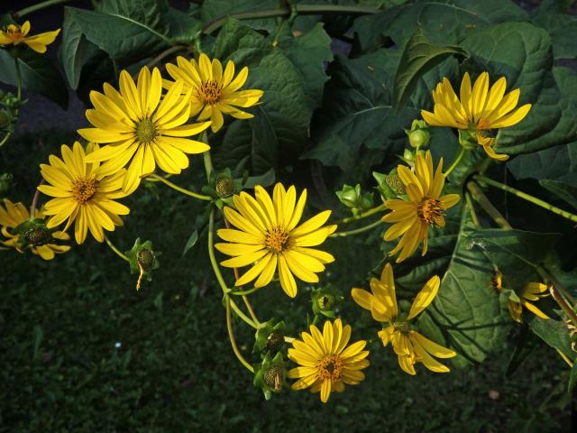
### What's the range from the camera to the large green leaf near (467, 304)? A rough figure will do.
That's 67 centimetres.

